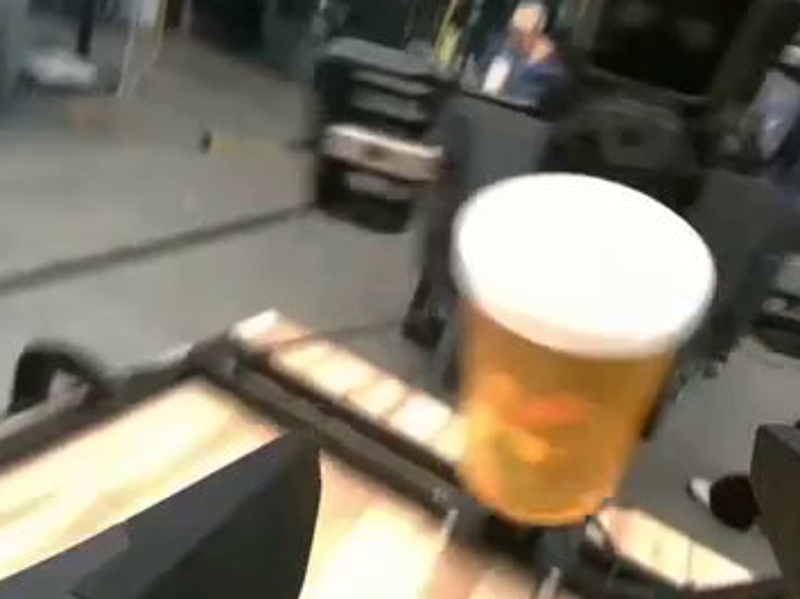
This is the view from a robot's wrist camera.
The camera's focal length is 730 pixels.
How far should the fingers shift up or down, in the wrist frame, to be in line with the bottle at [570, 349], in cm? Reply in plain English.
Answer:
Shift 1 centimetre up to line up.
